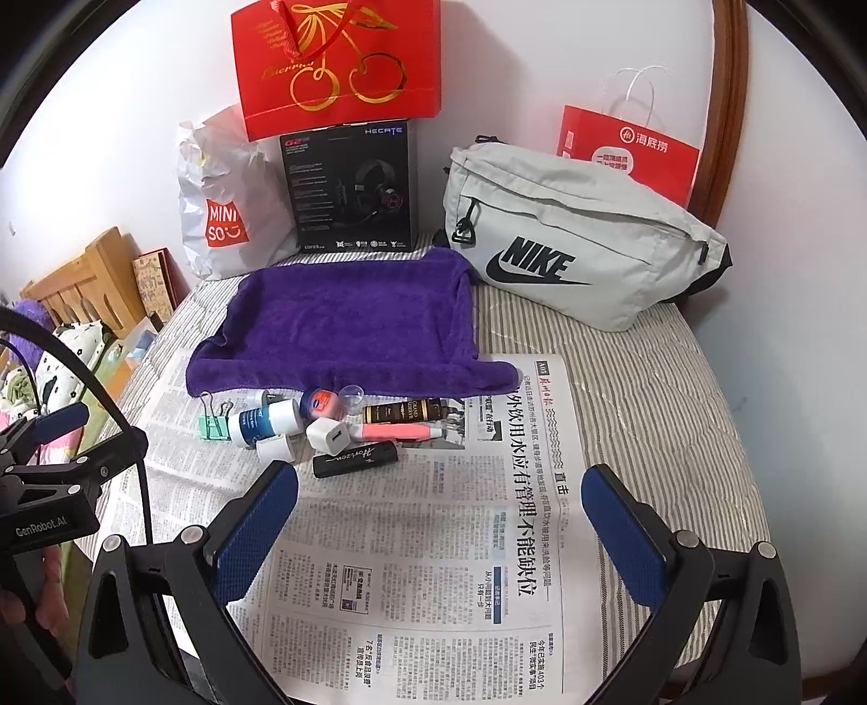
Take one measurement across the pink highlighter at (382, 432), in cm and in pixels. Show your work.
Physical span ~ 9.0 cm
Opposite edges: (349, 432), (442, 432)
Apparent span = 442 - 349 = 93 px
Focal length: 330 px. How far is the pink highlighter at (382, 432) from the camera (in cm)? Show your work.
Depth = focal length * physical span / apparent span = 330 * 9.0 / 93 = 31.9 cm
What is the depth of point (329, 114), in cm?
36.5
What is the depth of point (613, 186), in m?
0.343
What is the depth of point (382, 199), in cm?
48.3
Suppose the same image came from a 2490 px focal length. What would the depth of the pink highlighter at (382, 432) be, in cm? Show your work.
Depth = focal length * physical span / apparent span = 2490 * 9.0 / 93 = 241.0 cm
